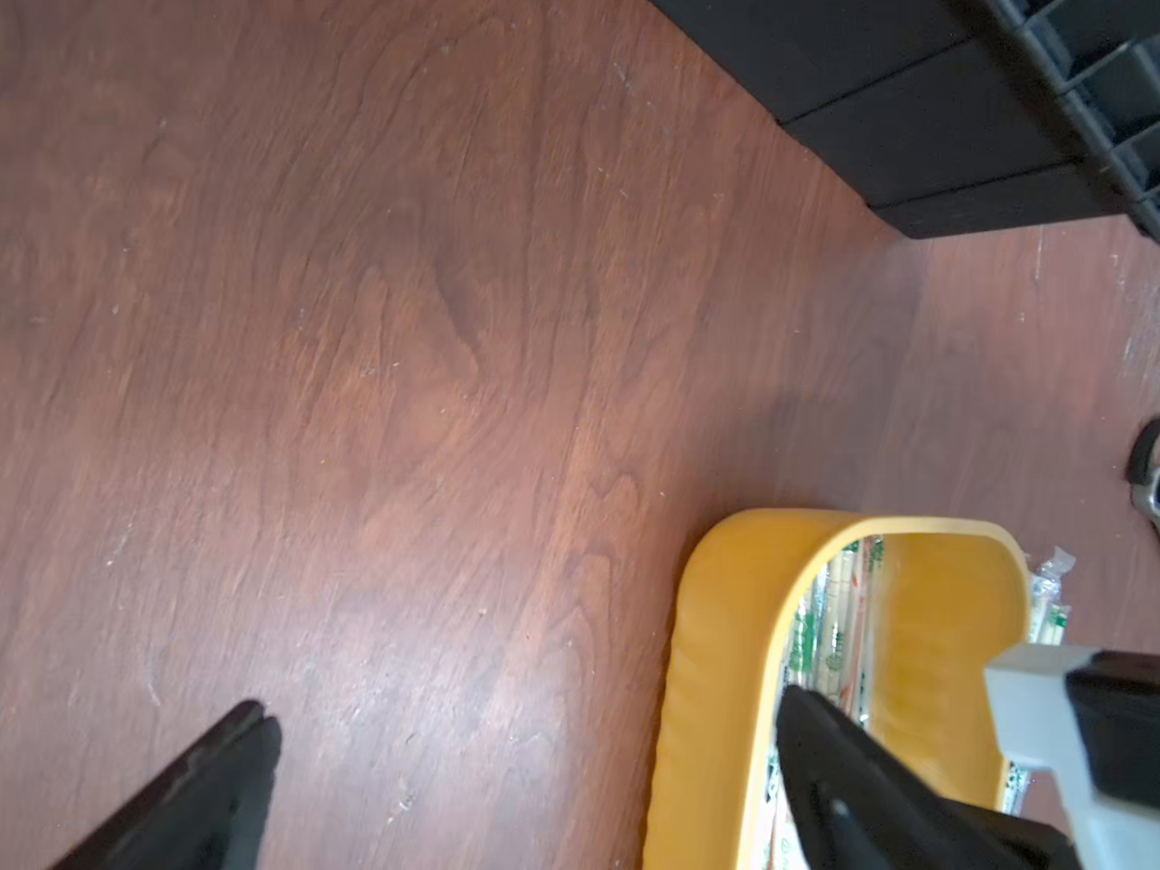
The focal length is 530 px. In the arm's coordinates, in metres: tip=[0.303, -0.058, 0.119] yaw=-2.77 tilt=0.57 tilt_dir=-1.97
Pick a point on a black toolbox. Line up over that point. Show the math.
Black toolbox: at (894, 47)
Where the gripper would land: (416, 532)
Gap right in the image ≈ 0.149 m
Gap up in the image ≈ 0.156 m
Image right, in the arm's axes = (cos(yaw), sin(yaw)) = (cos(-2.77), sin(-2.77)) = (-0.932, -0.363)
Image up, in the arm's axes = (-sin(yaw), cos(yaw)) = (0.363, -0.932)
Move = gap right * image right + gap up * image up = 0.149 * (-0.932, -0.363) + 0.156 * (0.363, -0.932) = (-0.082, -0.199) m
Target = tip + move = (0.303, -0.058) + (-0.082, -0.199) = (0.221, -0.257) m
Length of the move = sqrt((-0.082)^2 + (-0.199)^2) = 0.215 m
Lined up to begin with (within 0.02 m)? 0.215 >= 0.02, so no
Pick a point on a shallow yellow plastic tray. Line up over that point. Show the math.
Shallow yellow plastic tray: at (952, 592)
Where the gripper would land: (416, 532)
Gap right in the image ≈ 0.252 m
Gap up in the image ≈ -0.049 m
Image right, in the arm's axes = (cos(yaw), sin(yaw)) = (cos(-2.77), sin(-2.77)) = (-0.932, -0.363)
Image up, in the arm's axes = (-sin(yaw), cos(yaw)) = (0.363, -0.932)
Move = gap right * image right + gap up * image up = 0.252 * (-0.932, -0.363) + (-0.049) * (0.363, -0.932) = (-0.253, -0.046) m
Target = tip + move = (0.303, -0.058) + (-0.253, -0.046) = (0.050, -0.104) m
Length of the move = sqrt((-0.253)^2 + (-0.046)^2) = 0.257 m
Lined up to begin with (within 0.02 m)? 0.257 >= 0.02, so no
